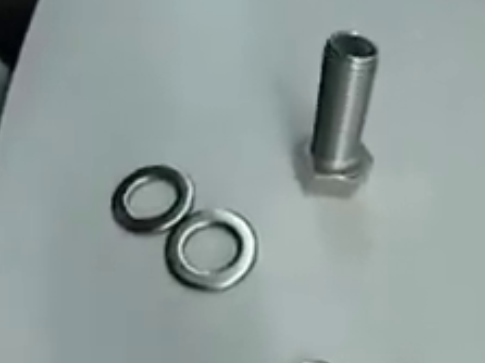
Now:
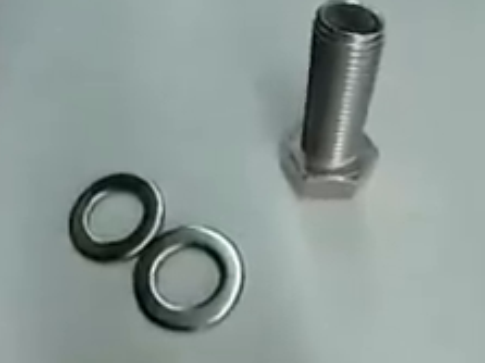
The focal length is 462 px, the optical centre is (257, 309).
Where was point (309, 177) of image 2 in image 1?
[316, 175]
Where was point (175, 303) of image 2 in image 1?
[199, 268]
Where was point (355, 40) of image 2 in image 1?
[355, 62]
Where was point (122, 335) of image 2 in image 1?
[153, 294]
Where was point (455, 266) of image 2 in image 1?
[437, 253]
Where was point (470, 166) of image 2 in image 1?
[455, 174]
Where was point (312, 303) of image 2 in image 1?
[313, 275]
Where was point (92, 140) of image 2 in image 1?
[133, 137]
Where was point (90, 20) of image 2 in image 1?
[133, 37]
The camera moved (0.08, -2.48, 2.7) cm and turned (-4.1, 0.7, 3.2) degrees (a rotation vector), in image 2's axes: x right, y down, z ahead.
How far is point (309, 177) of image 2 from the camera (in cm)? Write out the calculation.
Match in image 1: (316, 175)
Lens distortion: too large to triangulate
Estimated depth ≈ 15.3 cm
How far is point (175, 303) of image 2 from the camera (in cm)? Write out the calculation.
Match in image 1: (199, 268)
Lens distortion: small
Corrected for the turn = (199, 268) rotated by (4.1, -0.7, -3.2) degrees = (190, 238)
Shift in y = 238 − 303 = -65 px
Pixels from centre = 238 − 309 = -71 px
Depth = (focal length × move down − pixels from centre × move ahead) / shift = (462 × (-2.48) − (-71) × 2.7) / (-65) = (-1145.76 − (-191.7)) / (-65) = -954.06 / (-65) = 14.7 cm
